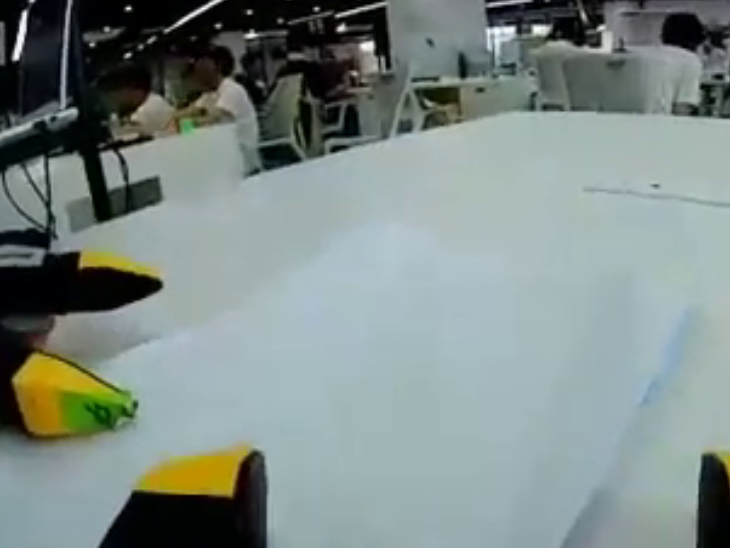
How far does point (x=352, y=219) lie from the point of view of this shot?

42.5cm

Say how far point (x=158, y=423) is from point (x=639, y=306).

21.9cm

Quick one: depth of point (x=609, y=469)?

13.2cm

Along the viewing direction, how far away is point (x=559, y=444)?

14.5cm

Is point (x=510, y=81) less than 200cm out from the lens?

No

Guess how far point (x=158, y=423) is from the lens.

19.1cm

